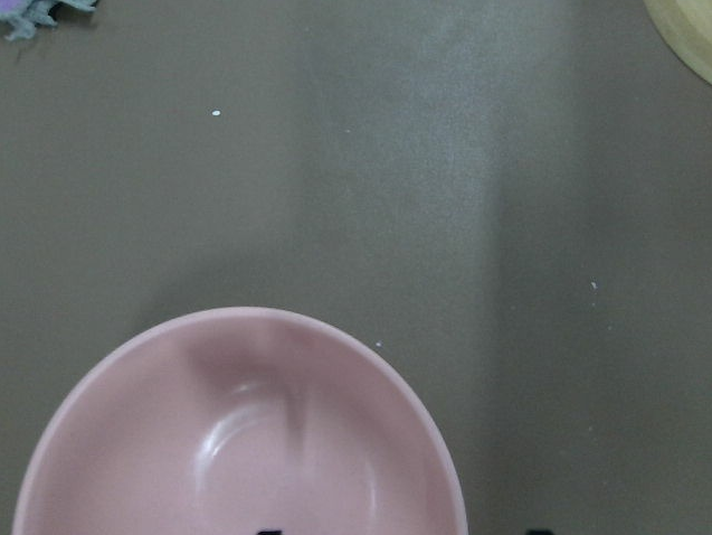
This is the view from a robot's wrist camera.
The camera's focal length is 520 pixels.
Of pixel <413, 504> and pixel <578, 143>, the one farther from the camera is pixel <578, 143>.
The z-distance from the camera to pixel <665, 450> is 199 mm.
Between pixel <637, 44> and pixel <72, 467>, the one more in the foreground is pixel <72, 467>.
